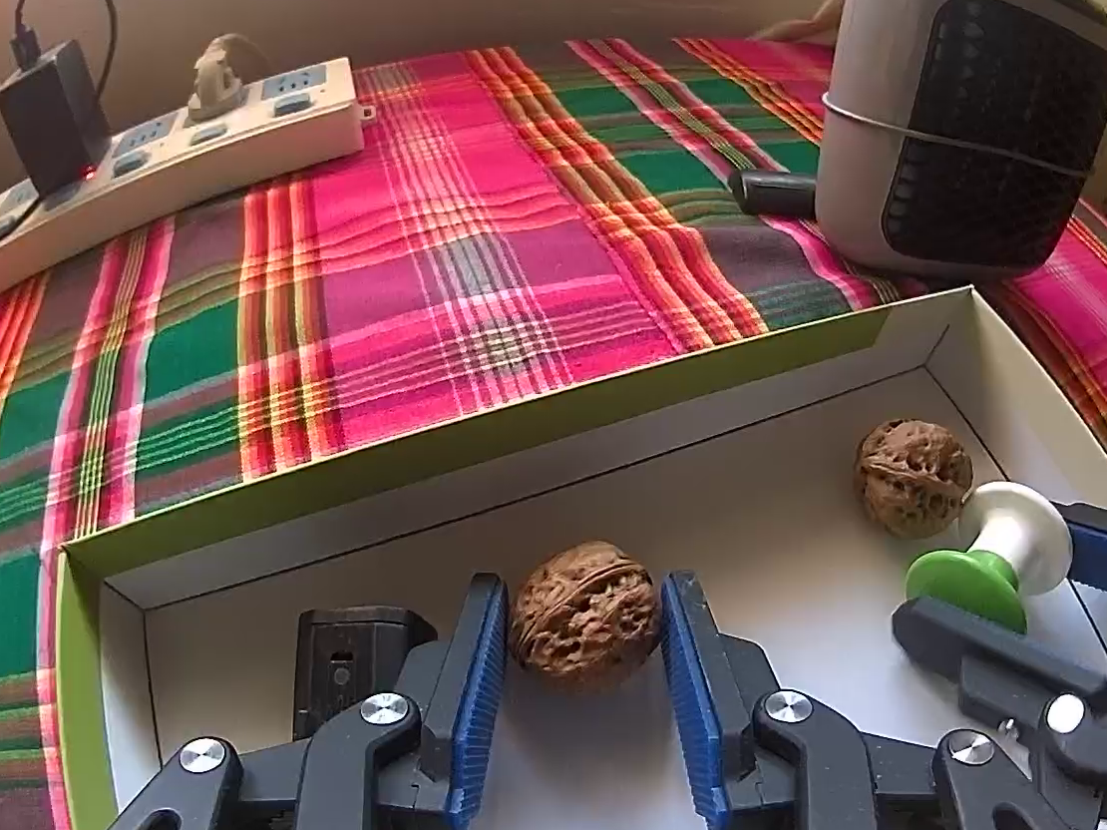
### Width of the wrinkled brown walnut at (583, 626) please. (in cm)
2.7 cm.

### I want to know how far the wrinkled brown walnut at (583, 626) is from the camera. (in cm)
10.5 cm.

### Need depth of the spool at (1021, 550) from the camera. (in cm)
11.2 cm.

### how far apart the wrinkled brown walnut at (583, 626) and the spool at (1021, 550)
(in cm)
10.0 cm.

